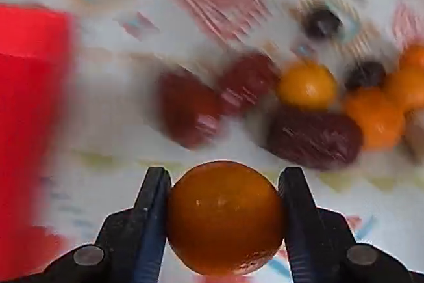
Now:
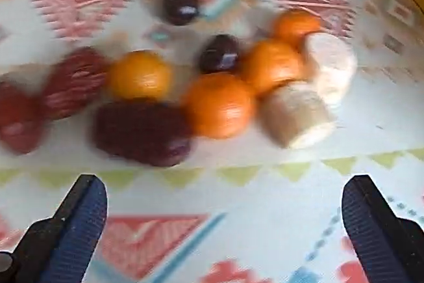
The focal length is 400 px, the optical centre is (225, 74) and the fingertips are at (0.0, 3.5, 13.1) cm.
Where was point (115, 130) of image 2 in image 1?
[289, 133]
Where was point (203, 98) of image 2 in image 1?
[365, 112]
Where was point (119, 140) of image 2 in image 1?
[294, 143]
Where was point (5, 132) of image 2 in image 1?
[196, 123]
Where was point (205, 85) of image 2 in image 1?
[364, 101]
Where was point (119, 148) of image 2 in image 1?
[291, 150]
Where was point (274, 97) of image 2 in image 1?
[415, 118]
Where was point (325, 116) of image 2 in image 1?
out of view
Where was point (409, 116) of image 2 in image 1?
out of view
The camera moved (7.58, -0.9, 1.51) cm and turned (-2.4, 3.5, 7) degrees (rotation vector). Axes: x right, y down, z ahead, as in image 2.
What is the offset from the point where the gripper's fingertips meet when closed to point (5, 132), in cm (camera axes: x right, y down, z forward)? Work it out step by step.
In image 1: (196, 123)
Lens distortion: too large to triangulate
Estimated depth ≈ 16.0 cm
Right of the camera ≈ -9.9 cm
Down from the camera ≈ 2.6 cm
From the fingertips = (right, down, depth) − fingertips = (-9.9, 2.6, 16.0) − (0.0, 3.5, 13.1) = (-9.9, -0.9, 2.9) cm
Between the fingers? no
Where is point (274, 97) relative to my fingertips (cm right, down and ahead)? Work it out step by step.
In image 1: (415, 118)
Lens distortion: too large to triangulate
Estimated depth ≈ 21.5 cm
Right of the camera = (x − centre x) × depth / focal length = (274 − 225) × 21.5 / 400 = 2.6 cm
Down from the camera = (y − centre y) × depth / focal length = (97 − 74) × 21.5 / 400 = 1.2 cm
From the fingertips = (right, down, depth) − fingertips = (2.6, 1.2, 21.5) − (0.0, 3.5, 13.1) = (2.6, -2.3, 8.4) cm
Between the fingers? no
